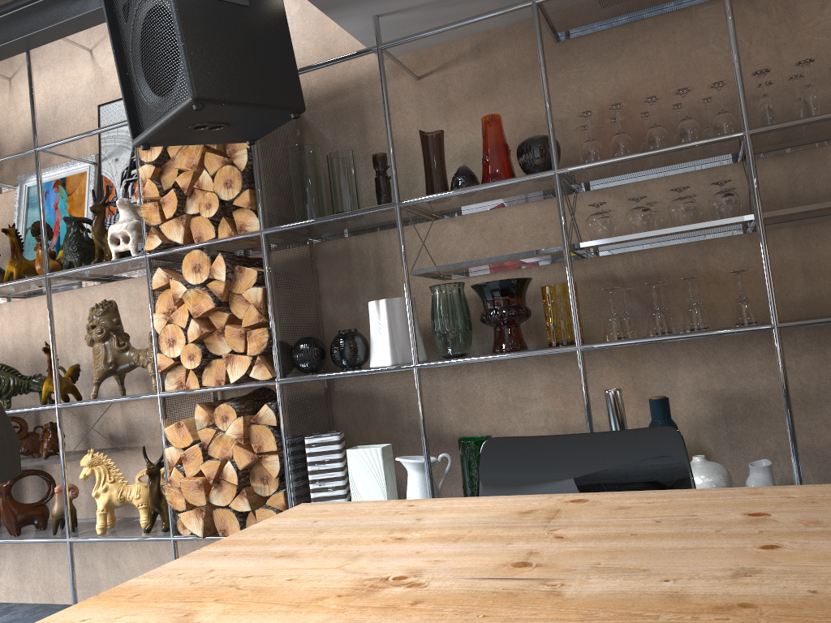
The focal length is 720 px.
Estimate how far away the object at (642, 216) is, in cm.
233.1
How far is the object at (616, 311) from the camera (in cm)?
233.9
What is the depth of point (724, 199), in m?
2.18
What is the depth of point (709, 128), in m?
2.34
